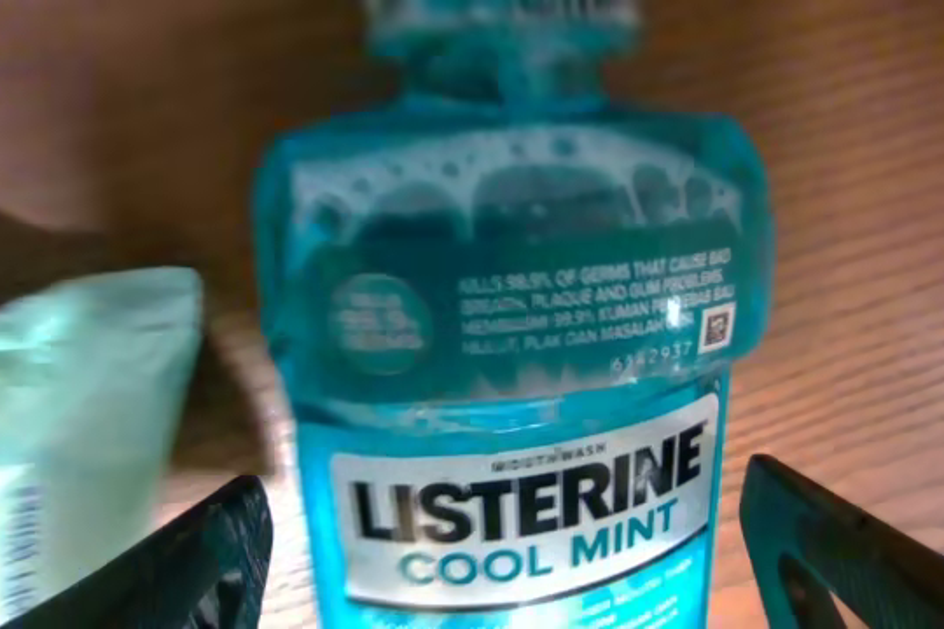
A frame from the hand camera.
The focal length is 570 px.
<question>Before grasping the bottle seen at <511, 224>, what lateral and vertical alignment move is needed?</question>
<answer>0.002 m to the right and 0.053 m up should do it.</answer>
<question>Could you estimate how far the bottle seen at <511, 224> is from the camera?</question>
<answer>Estimated at 0.065 m.</answer>
